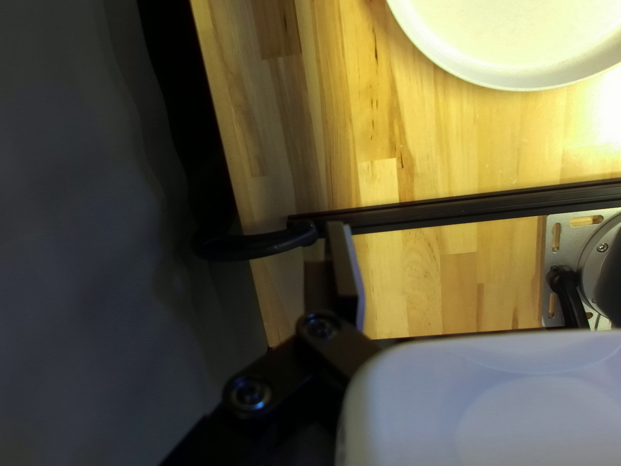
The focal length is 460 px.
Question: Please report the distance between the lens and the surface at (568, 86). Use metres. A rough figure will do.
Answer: Roughly 0.39 metres.

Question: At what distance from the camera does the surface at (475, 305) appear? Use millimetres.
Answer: The camera is 480 millimetres from the surface at (475, 305).

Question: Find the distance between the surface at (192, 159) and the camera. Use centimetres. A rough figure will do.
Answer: The camera is 55 centimetres from the surface at (192, 159).

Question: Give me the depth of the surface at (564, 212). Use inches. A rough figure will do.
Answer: It's roughly 17 inches from the lens.

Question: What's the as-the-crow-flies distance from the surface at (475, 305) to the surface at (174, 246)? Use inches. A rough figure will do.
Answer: I get 13 inches.

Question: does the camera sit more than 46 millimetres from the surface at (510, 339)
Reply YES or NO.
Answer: YES

